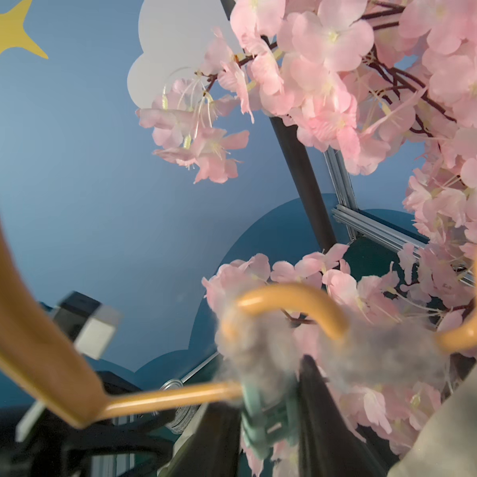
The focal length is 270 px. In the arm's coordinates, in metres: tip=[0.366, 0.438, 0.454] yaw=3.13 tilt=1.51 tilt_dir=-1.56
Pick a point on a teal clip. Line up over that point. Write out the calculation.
Teal clip: at (266, 421)
Spot straight below the gripper: (266, 376)
Gap right in the picture ≈ 0.003 m
Gap up in the picture ≈ -0.017 m
Picture right, in the arm's axes = (cos(yaw), sin(yaw)) = (cos(3.13), sin(3.13)) = (-1.000, 0.012)
Picture up, in the arm's axes = (-sin(yaw), cos(yaw)) = (-0.012, -1.000)
Move = gap right × picture right + gap up × picture up = 0.003 × (-1.000, 0.012) + (-0.017) × (-0.012, -1.000) = (-0.003, 0.017) m
Target = tip + move = (0.366, 0.438) + (-0.003, 0.017) = (0.363, 0.455) m
Distance to move = √((-0.003)² + 0.017²) = 0.017 m
Lined up before the move (within 0.02 m)? 0.017 < 0.02, so yes
